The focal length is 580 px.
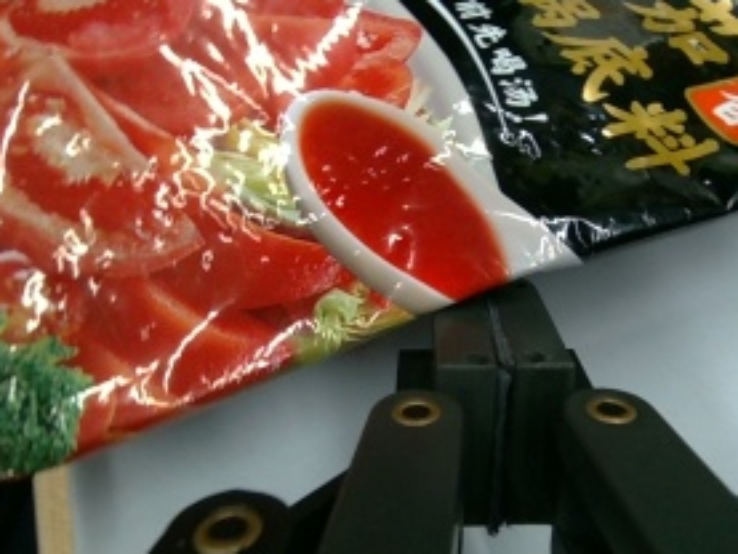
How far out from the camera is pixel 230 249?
0.10 meters

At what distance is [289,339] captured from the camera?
92mm

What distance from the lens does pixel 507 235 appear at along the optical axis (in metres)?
0.10

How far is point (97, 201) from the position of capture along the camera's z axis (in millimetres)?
96

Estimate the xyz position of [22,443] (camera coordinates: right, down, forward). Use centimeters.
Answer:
(-4.8, 2.3, 8.6)

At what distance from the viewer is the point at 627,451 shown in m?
0.06

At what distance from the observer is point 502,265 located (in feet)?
0.31

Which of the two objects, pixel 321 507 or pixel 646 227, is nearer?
pixel 321 507

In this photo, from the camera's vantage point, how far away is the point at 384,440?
65 millimetres

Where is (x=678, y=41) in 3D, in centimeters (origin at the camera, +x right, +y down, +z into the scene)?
(7.9, -6.0, 13.9)

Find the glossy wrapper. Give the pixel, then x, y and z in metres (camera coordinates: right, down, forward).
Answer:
[198, 158], at (-0.028, -0.020, 0.100)

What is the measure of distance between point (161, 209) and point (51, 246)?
17mm

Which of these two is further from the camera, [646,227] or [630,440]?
[646,227]

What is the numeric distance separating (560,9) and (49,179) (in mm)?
126

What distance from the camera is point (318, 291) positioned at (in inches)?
3.70

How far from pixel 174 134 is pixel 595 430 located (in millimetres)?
82

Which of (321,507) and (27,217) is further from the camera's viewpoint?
(27,217)

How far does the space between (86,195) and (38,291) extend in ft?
0.05
